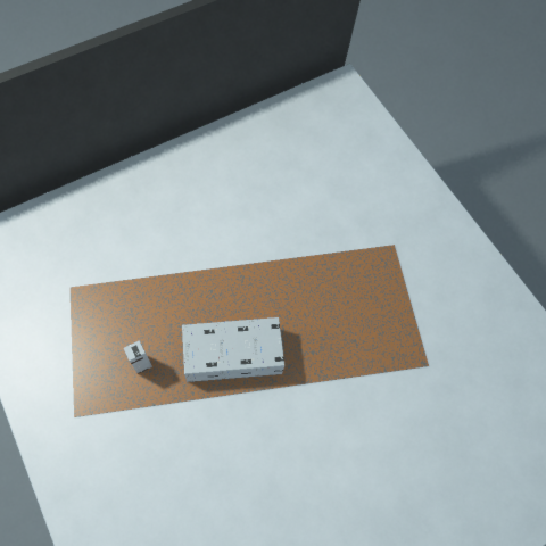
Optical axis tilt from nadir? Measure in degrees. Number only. 24
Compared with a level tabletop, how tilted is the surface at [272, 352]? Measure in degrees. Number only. 0
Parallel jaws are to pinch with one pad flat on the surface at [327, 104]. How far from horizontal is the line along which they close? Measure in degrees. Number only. 90
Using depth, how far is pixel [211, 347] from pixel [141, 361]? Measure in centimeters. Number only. 12
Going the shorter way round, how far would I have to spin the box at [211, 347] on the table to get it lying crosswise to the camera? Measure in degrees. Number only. 6
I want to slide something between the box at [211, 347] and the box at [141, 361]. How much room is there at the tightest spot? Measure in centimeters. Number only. 6
